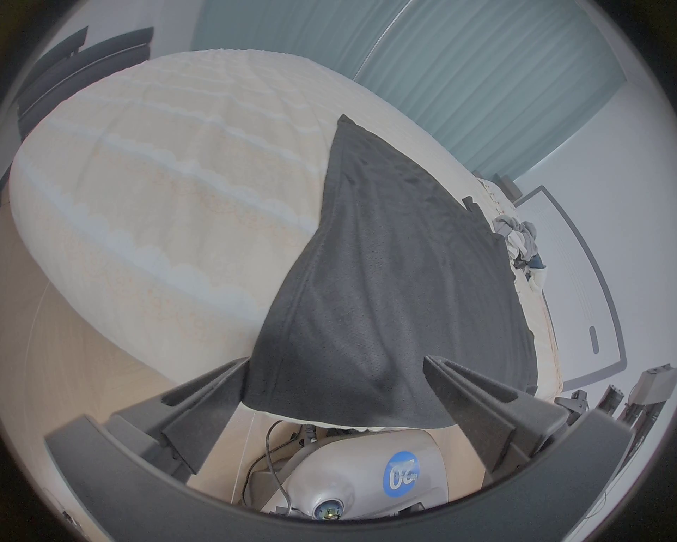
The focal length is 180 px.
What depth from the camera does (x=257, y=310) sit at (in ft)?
0.322

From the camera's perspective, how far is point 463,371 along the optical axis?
6.7 centimetres

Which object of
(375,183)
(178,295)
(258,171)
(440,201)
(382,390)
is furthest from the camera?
(440,201)

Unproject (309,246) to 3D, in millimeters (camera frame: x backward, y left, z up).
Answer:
(-129, 21, 18)

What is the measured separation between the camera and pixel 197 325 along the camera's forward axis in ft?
0.265

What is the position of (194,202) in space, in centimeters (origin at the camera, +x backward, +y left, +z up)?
(-10.1, 9.8, 4.7)

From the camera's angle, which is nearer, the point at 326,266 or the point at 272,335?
the point at 272,335

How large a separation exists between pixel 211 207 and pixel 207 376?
104mm

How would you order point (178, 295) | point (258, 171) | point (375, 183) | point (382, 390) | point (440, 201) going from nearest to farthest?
point (178, 295), point (382, 390), point (258, 171), point (375, 183), point (440, 201)

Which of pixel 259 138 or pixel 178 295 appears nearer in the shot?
pixel 178 295

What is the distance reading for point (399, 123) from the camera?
1.902 ft

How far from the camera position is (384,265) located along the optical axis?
0.499 feet

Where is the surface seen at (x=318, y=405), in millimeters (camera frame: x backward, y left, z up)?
(-91, 11, -78)

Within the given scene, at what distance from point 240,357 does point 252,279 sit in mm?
45

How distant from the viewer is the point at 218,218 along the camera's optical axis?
0.106m

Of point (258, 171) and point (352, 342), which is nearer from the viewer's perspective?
point (352, 342)

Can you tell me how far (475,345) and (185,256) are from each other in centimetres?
29.6

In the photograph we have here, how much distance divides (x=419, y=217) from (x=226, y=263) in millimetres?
224

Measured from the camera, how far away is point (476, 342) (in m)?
0.189

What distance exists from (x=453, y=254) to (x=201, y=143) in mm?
326

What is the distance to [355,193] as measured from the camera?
178 mm

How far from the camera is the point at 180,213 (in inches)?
3.68

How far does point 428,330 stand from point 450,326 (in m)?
0.042
